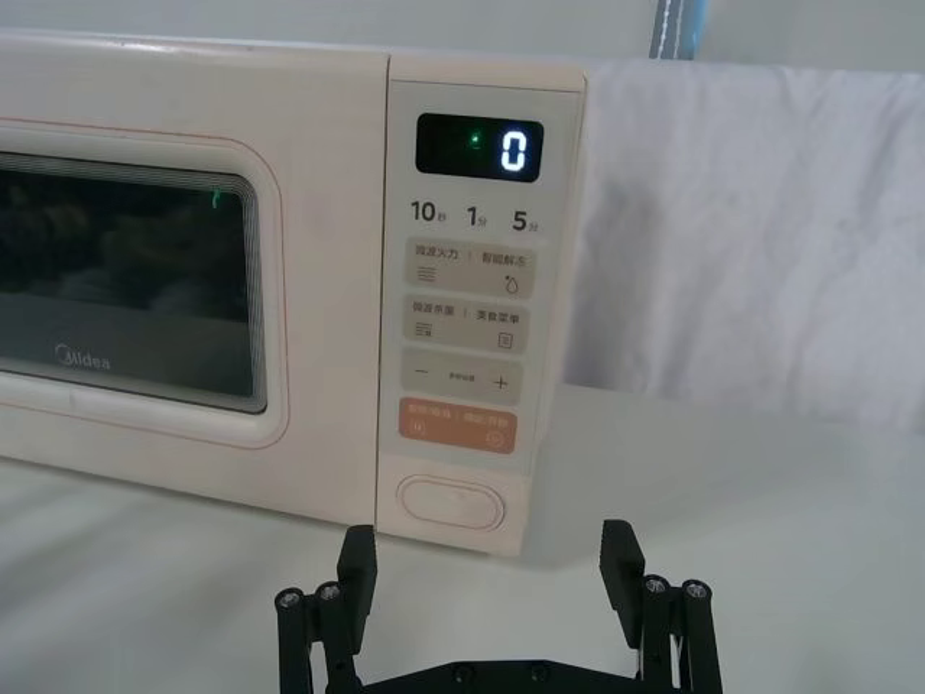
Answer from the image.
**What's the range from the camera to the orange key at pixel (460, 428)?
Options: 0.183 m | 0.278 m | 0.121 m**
0.278 m

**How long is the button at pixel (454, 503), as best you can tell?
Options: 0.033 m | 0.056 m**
0.056 m

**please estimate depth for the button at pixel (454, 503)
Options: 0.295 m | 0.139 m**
0.295 m

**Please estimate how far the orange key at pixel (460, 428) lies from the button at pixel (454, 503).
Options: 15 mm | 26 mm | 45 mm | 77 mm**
45 mm

